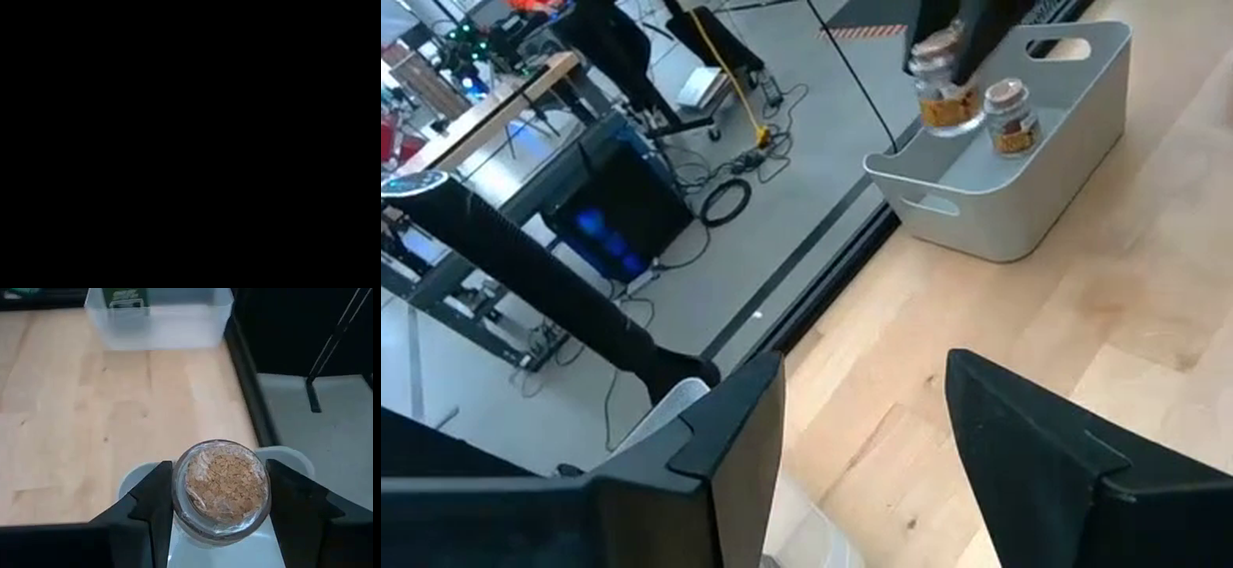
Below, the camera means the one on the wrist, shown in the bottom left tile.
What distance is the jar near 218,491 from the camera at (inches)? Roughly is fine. about 3 inches
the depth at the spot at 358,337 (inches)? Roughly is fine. about 48 inches
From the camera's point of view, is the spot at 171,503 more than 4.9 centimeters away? yes
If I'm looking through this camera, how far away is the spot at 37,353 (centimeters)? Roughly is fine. about 36 centimeters
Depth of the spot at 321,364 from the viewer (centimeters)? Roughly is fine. about 136 centimeters
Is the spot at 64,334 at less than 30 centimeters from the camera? no
